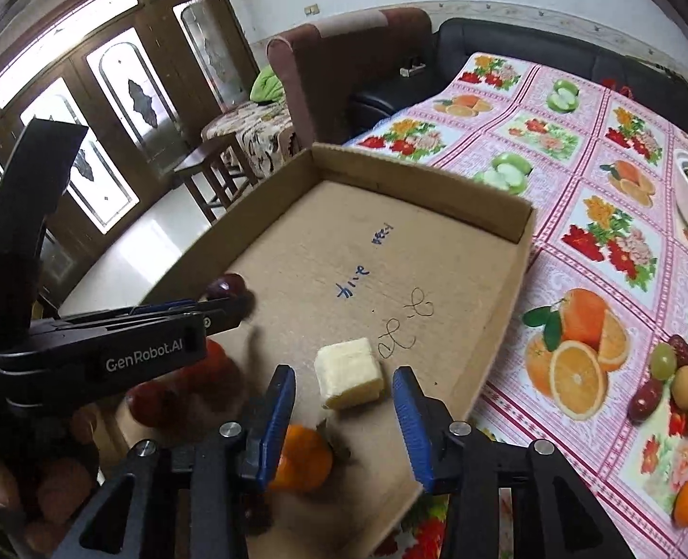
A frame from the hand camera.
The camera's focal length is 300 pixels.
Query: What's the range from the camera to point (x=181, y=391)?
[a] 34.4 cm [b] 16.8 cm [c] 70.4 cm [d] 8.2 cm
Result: b
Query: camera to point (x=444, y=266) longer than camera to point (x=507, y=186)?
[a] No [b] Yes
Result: a
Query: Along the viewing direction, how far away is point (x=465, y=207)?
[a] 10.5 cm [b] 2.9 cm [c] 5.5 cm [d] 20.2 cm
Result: d
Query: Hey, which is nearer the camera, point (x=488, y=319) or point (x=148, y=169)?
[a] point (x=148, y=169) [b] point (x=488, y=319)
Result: b
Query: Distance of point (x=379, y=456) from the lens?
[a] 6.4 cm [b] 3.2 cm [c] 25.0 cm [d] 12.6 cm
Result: d
